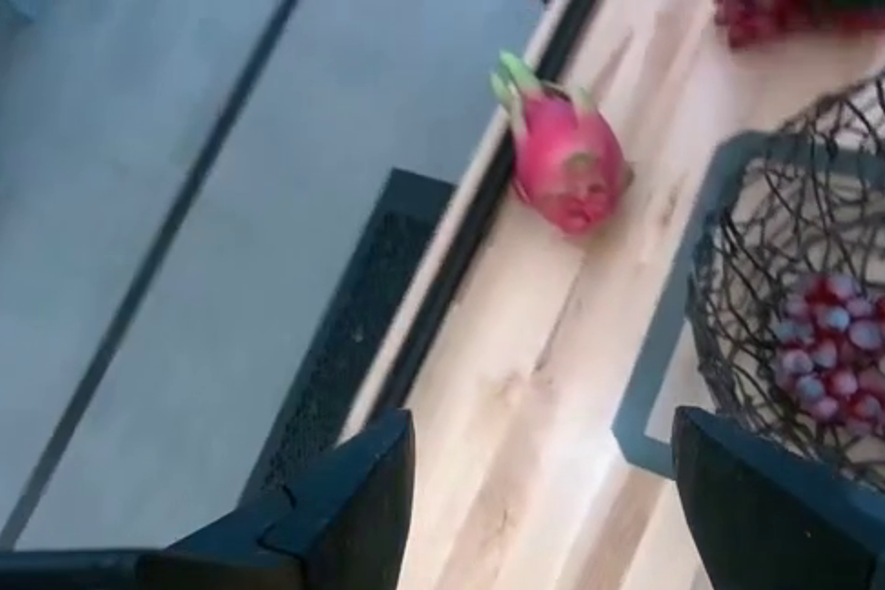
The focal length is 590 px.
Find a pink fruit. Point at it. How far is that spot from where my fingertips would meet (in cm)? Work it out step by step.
Where the fingertips would meet: at (543, 437), depth: about 11.0 cm
Pink fruit: at (574, 172), depth: about 45.2 cm
Ahead = object depth - fingertip depth = 45.2 - 11.0 = 34.2 cm
Right of the fingertips: about 5.6 cm
Down from the fingertips: about -14.3 cm
Total distance = sqrt(ahead^2 + right^2 + down^2) = sqrt(34.2^2 + 5.6^2 + (-14.3)^2) = 37.5 cm
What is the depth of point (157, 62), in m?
2.117
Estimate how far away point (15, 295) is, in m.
2.041
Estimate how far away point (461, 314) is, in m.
0.541
